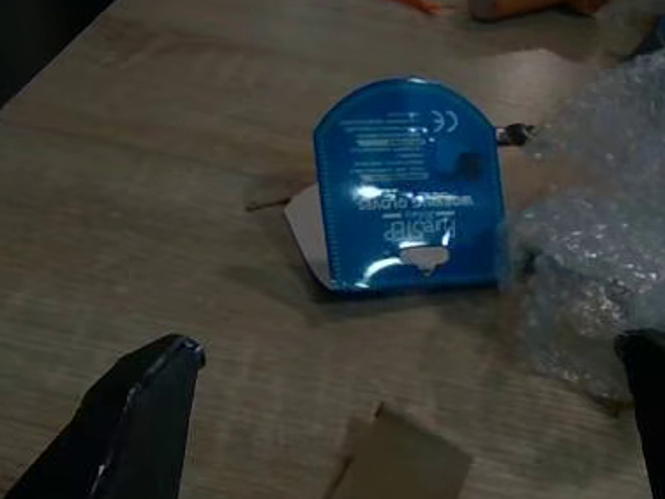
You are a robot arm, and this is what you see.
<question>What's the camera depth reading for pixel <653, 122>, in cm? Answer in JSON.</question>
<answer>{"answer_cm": 26.2}</answer>
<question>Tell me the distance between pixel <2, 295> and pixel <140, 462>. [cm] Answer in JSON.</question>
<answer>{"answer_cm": 16.8}</answer>
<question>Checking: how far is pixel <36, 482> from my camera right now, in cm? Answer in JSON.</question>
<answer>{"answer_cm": 7.7}</answer>
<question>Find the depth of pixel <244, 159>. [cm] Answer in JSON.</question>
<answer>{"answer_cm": 31.0}</answer>
